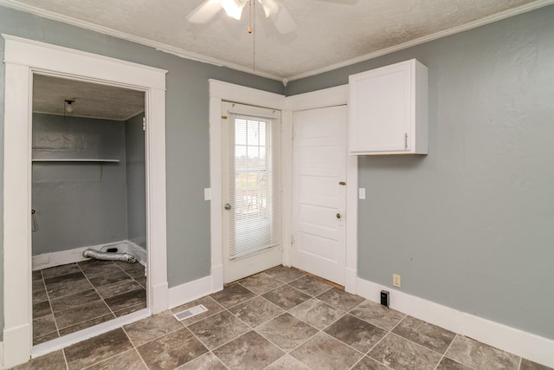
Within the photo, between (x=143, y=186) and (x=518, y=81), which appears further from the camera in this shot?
(x=143, y=186)

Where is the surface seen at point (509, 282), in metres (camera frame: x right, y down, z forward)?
(1.79, 0.75, 2.16)

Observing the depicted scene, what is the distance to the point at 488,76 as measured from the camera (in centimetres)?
221

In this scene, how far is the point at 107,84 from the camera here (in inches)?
94.0

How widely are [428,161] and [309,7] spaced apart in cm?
164

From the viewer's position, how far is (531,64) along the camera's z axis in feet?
6.65

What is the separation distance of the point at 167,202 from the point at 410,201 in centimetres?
236

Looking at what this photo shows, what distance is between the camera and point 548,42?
196 cm

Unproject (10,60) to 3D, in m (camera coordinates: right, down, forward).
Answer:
(-1.85, -0.87, 1.95)

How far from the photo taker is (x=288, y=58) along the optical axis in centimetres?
302

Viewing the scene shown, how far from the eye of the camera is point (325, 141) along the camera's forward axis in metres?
3.42

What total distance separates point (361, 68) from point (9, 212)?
3314mm

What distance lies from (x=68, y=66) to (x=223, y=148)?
154cm

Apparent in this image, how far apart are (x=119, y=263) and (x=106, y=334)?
6.99 ft

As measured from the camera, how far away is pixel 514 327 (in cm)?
213

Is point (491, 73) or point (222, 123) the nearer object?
point (491, 73)

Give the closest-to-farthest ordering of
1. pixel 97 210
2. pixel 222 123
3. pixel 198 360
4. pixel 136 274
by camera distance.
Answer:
pixel 198 360 < pixel 222 123 < pixel 136 274 < pixel 97 210

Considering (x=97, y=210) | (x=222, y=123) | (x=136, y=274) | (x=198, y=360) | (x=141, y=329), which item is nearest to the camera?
(x=198, y=360)

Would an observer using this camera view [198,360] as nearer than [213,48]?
Yes

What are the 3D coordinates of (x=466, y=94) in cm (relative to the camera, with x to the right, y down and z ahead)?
(156, -75, 232)

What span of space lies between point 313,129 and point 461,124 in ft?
5.32

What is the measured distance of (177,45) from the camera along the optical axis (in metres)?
2.67

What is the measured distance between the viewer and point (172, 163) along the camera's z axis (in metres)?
2.80
